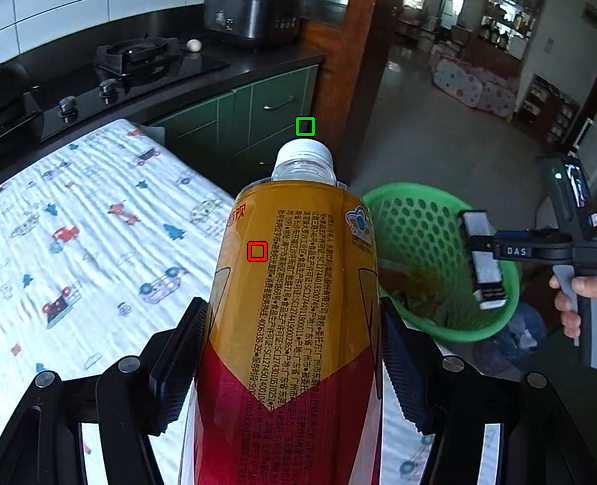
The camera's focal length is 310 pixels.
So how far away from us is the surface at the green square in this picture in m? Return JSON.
{"value_m": 1.115}
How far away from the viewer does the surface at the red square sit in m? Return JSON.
{"value_m": 0.103}
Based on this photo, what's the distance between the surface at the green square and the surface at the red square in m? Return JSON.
{"value_m": 1.103}
